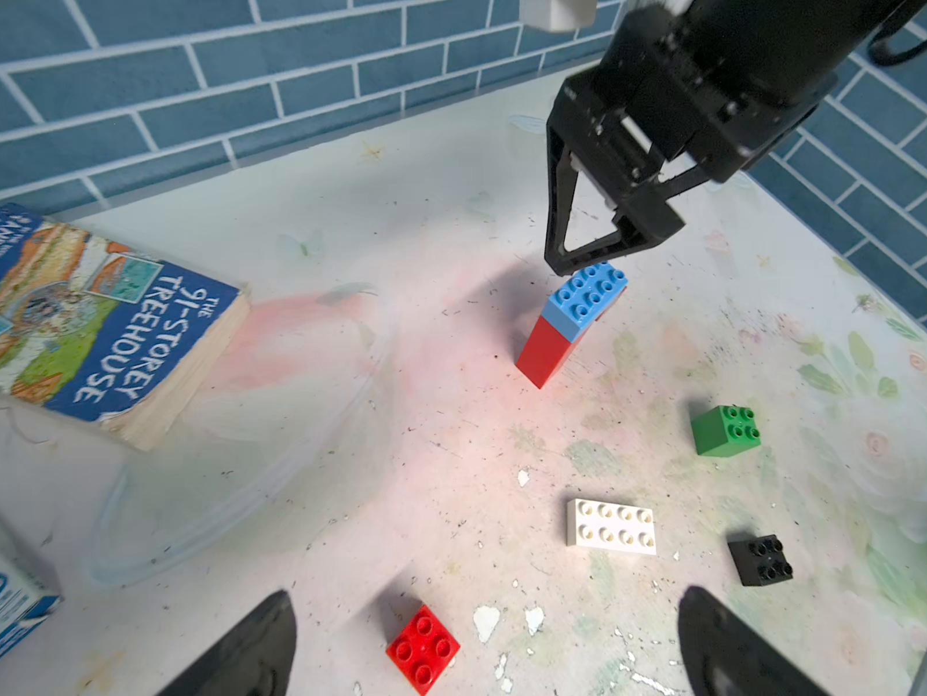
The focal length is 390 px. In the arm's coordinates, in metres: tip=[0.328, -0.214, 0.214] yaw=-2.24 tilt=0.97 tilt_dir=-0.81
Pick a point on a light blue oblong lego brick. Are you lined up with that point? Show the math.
Light blue oblong lego brick: at (586, 296)
Where the gripper would land if it went straight down: (430, 593)
Gap right in the picture ≈ 0.094 m
Gap up in the picture ≈ 0.176 m
Picture right, in the arm's axes = (cos(yaw), sin(yaw)) = (cos(-2.24), sin(-2.24)) = (-0.620, -0.784)
Picture up, in the arm's axes = (-sin(yaw), cos(yaw)) = (0.784, -0.620)
Move = gap right × picture right + gap up × picture up = 0.094 × (-0.620, -0.784) + 0.176 × (0.784, -0.620) = (0.080, -0.183) m
Goal = tip + move = (0.328, -0.214) + (0.080, -0.183) = (0.408, -0.397) m
Length of the move = √(0.080² + (-0.183)²) = 0.200 m
Lined up (within 0.02 m)? 0.200 ≥ 0.02, so no
